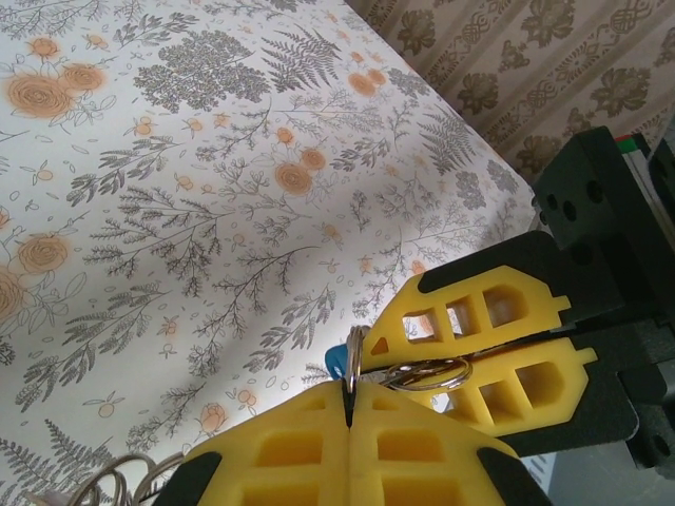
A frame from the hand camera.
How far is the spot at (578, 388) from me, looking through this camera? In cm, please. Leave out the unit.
10.1
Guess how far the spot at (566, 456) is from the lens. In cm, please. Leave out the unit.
41.7
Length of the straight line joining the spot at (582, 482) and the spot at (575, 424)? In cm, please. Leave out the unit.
41.0
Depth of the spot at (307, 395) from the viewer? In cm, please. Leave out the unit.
8.3
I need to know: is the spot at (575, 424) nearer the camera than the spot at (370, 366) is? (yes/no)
yes
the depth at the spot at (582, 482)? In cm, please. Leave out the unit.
41.2
